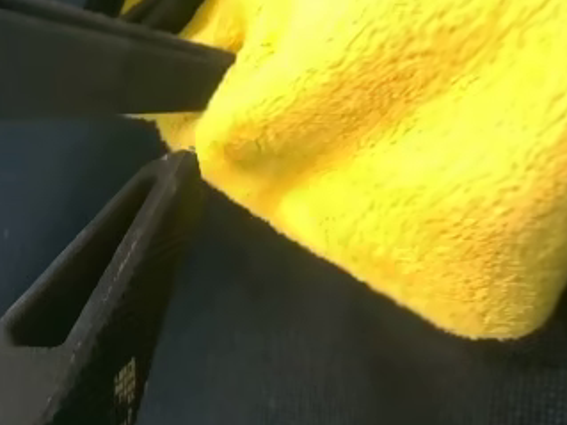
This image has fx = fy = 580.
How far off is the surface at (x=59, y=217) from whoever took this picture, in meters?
~0.27 m
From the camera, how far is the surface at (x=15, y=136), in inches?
~12 in
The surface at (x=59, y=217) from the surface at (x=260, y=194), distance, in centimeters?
~17 cm
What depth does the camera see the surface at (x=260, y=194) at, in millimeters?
~130 mm
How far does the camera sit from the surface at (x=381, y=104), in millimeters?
~106 mm
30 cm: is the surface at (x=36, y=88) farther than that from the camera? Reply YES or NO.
NO
